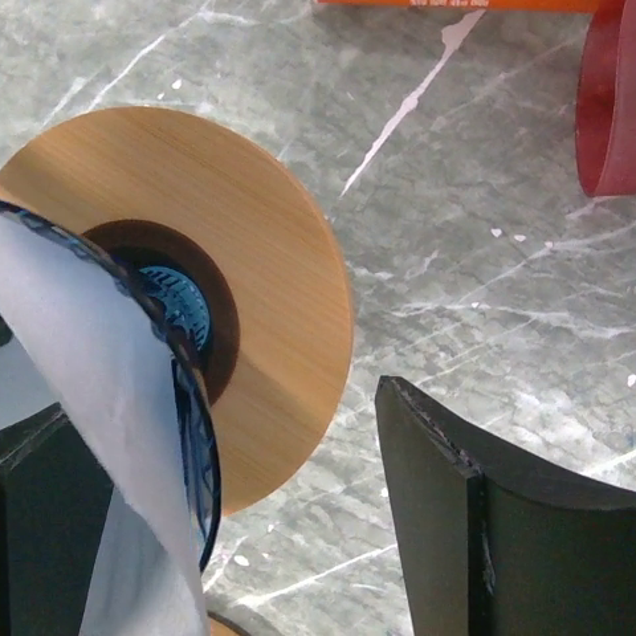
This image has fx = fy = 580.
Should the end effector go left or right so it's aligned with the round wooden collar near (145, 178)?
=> left
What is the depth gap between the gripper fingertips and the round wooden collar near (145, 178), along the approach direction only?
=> 4.6 cm
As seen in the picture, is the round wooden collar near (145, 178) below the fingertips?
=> no
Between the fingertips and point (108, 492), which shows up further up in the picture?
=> the fingertips
